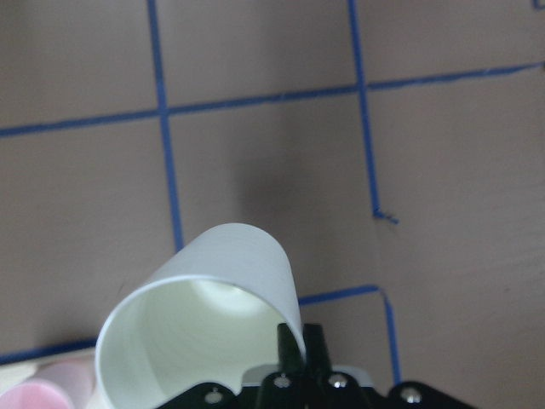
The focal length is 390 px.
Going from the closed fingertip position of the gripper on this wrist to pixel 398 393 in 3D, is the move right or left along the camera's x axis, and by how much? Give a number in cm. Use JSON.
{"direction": "right", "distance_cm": 2.1}

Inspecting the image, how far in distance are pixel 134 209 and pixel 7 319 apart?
18.2cm

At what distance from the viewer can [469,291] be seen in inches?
19.63

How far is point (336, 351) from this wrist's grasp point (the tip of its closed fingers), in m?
0.342

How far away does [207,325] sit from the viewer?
21.8 centimetres

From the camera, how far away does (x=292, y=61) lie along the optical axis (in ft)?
1.568

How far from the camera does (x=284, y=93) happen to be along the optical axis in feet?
1.562

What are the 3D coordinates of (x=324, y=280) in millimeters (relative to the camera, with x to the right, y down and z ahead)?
(59, 90, 476)

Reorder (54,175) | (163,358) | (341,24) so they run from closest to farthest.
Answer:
(163,358) → (54,175) → (341,24)

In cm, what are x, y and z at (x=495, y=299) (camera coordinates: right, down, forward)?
(28.1, 11.9, 50.3)

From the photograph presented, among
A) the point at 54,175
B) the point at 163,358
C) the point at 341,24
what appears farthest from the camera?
the point at 341,24

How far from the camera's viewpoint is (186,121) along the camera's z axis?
0.461 meters

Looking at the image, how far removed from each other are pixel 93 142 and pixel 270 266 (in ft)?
1.169

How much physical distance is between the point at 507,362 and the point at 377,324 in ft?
0.594

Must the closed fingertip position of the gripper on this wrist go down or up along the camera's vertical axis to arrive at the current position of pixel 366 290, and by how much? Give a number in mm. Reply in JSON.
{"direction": "down", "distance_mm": 46}

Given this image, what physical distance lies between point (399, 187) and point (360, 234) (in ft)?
0.255

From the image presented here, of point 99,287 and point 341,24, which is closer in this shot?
point 99,287

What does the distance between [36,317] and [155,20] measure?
0.363 meters

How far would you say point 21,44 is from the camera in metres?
0.442

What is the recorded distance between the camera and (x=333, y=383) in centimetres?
11.2

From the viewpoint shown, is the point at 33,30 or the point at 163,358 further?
the point at 33,30

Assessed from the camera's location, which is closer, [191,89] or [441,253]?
[191,89]

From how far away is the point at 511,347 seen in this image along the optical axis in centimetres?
50.4

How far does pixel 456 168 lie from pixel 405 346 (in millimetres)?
231

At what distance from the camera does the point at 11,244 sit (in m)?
0.434

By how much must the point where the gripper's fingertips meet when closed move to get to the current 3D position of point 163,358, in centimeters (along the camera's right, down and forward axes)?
(-6.4, 1.4, 2.4)

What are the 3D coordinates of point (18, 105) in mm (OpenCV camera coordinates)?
(-287, -113, 440)
